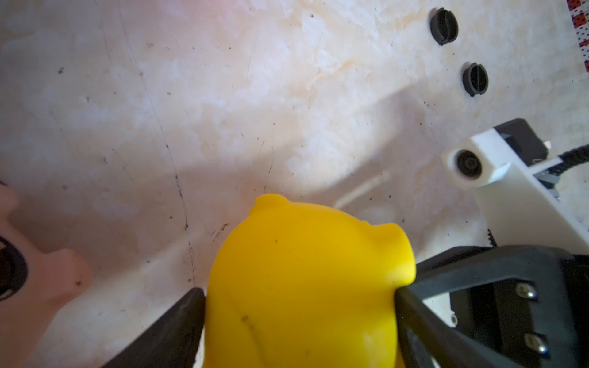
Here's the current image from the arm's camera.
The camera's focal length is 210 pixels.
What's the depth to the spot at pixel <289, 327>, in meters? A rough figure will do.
0.07 meters

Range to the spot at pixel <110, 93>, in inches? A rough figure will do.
5 inches

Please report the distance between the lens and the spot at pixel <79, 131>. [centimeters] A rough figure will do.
13 centimeters

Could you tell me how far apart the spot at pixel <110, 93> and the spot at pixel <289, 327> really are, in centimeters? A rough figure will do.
17 centimeters

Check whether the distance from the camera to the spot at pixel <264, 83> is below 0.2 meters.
yes

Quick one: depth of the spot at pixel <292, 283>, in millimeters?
77 millimeters

